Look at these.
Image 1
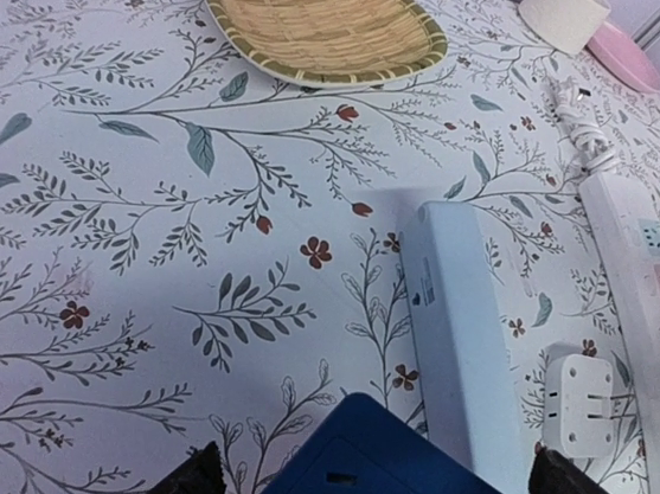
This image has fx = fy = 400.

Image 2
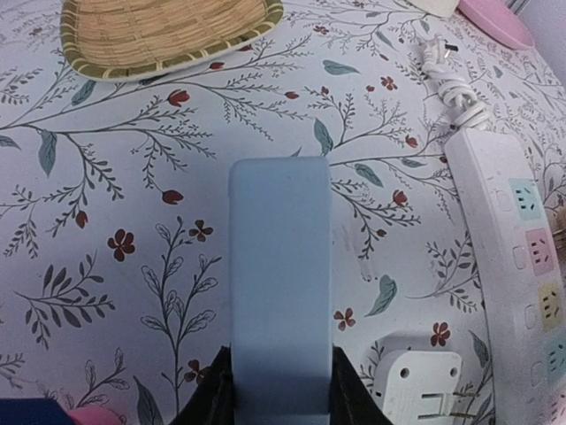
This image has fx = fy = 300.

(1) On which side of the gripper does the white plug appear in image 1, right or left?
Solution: right
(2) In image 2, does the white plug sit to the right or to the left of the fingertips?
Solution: right
